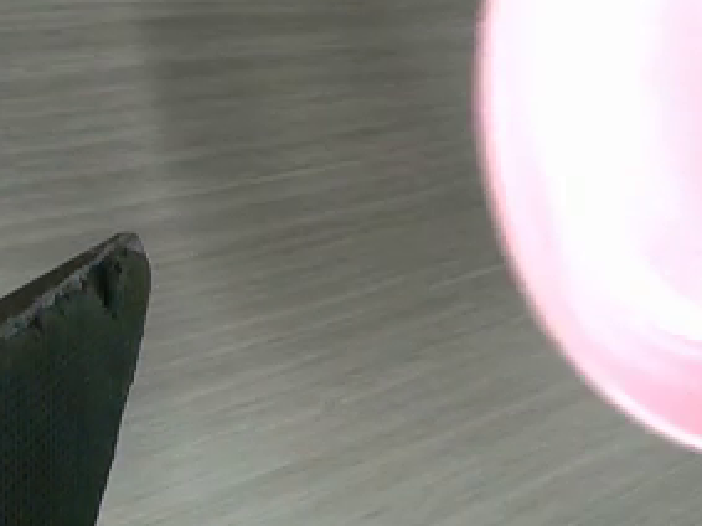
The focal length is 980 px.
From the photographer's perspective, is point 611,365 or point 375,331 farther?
point 375,331

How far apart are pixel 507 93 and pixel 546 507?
0.228m

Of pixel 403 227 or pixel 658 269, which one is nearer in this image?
pixel 658 269

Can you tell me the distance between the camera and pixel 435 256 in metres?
0.371

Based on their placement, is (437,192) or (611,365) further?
(437,192)

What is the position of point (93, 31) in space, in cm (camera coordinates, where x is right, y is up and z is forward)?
(-8.3, 7.5, 31.8)

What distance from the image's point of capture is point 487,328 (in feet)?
1.241

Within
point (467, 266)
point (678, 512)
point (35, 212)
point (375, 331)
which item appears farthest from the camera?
point (678, 512)

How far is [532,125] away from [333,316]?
155mm

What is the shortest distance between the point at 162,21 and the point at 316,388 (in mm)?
134

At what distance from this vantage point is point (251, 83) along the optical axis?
0.343 m

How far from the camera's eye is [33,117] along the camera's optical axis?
306 millimetres

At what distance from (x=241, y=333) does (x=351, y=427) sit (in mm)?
51

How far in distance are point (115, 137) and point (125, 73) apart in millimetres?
22

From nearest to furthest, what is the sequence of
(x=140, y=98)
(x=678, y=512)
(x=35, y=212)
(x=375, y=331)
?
(x=35, y=212) < (x=140, y=98) < (x=375, y=331) < (x=678, y=512)

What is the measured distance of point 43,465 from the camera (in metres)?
0.120

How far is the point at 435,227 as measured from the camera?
37.3 centimetres

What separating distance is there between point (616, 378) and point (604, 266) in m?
0.026

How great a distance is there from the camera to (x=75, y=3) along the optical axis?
1.039 ft

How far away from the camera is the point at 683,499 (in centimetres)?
41.5

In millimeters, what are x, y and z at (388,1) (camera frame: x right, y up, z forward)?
(15, 103, 378)

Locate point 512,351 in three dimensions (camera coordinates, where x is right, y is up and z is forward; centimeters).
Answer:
(6.3, -3.4, 38.3)

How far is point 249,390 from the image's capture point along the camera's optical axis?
328mm
